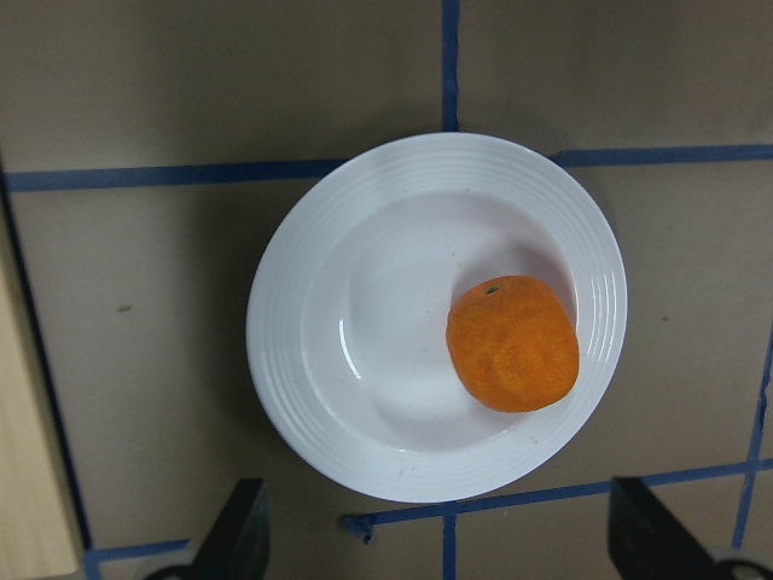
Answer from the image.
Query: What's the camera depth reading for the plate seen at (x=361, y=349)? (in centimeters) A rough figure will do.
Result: around 36 cm
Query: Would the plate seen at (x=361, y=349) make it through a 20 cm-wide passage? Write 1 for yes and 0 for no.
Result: 0
